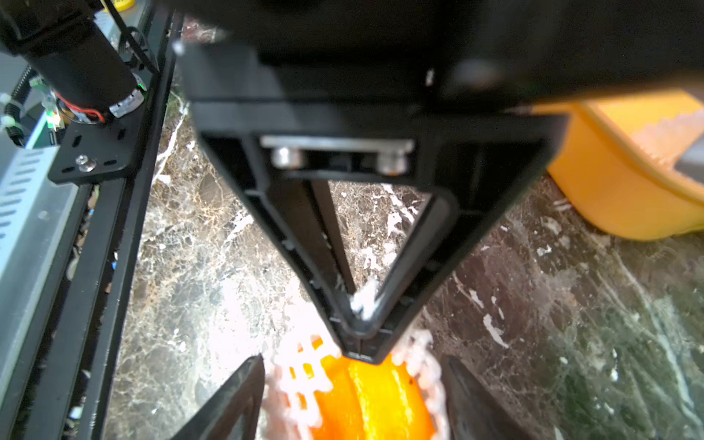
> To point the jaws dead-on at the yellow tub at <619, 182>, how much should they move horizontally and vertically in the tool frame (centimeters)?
Right 18.0 centimeters / up 3.9 centimeters.
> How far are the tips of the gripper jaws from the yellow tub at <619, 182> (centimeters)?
Roughly 20.9 centimeters.
